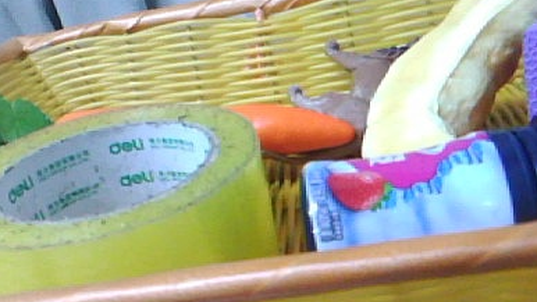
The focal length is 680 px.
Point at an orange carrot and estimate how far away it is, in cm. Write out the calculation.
Location: (290, 130)
Edges: (287, 154), (293, 105)
Apparent size = √((293 - 287)² + (154 - 105)²) = 49 px
Physical size ≈ 2.2 cm
Depth = focal length · physical size / apparent size = 680 · 2.2 / 49 = 30.5 cm
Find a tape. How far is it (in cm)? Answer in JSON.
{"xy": [130, 192], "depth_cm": 29.1}
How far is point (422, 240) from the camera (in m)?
0.138
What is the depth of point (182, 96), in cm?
39.8
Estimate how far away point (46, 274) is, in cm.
19.8
